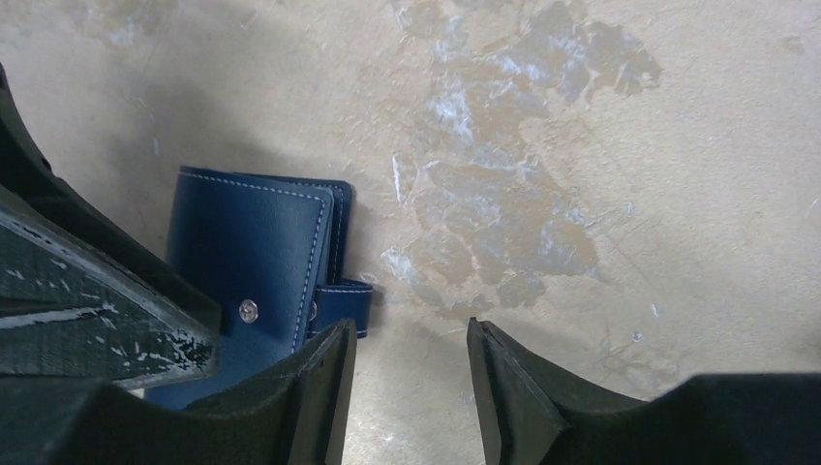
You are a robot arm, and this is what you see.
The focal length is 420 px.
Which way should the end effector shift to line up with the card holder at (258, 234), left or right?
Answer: left
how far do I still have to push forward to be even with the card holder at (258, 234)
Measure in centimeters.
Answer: 3.0 centimeters
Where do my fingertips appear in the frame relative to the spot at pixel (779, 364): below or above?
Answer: above
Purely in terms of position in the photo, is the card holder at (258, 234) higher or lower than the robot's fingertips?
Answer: higher
